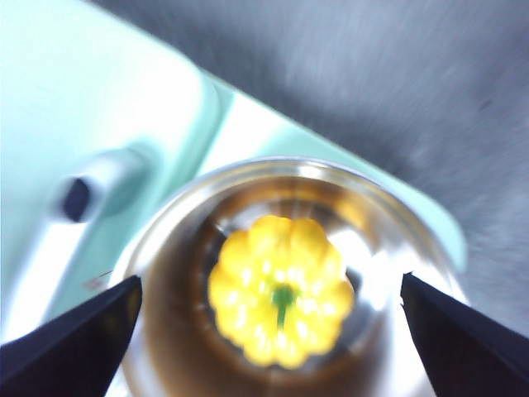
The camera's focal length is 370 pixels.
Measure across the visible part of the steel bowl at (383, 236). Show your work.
Actual size: about 13.6 cm
Edges: (113, 277), (454, 277)
Apparent size = 454 - 113 = 341 px
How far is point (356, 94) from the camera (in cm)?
27.8
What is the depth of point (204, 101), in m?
0.200
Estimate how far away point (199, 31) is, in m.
0.280
